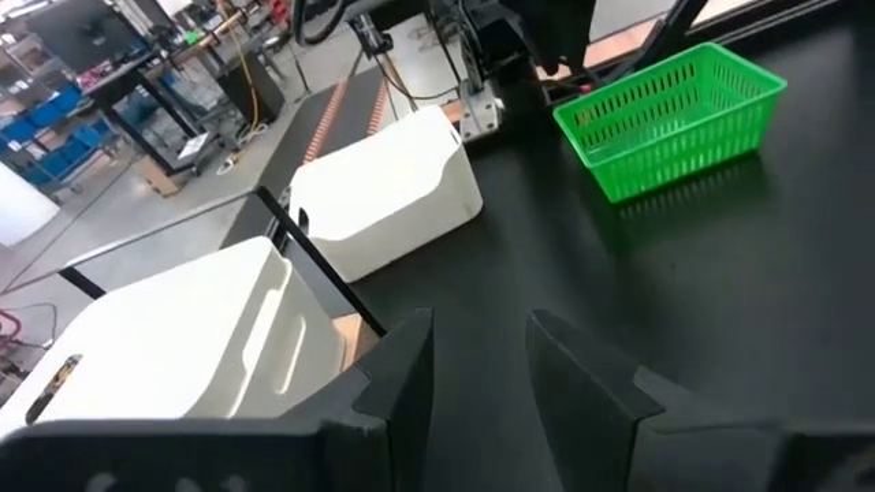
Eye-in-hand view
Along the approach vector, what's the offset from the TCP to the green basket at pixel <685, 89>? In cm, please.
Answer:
35.2 cm forward.
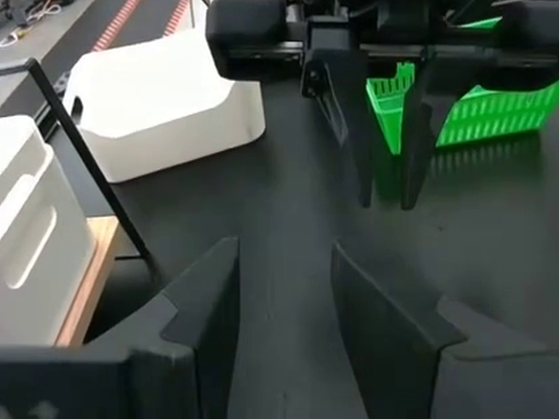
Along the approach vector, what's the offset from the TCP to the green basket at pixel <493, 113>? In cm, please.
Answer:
25.0 cm forward.
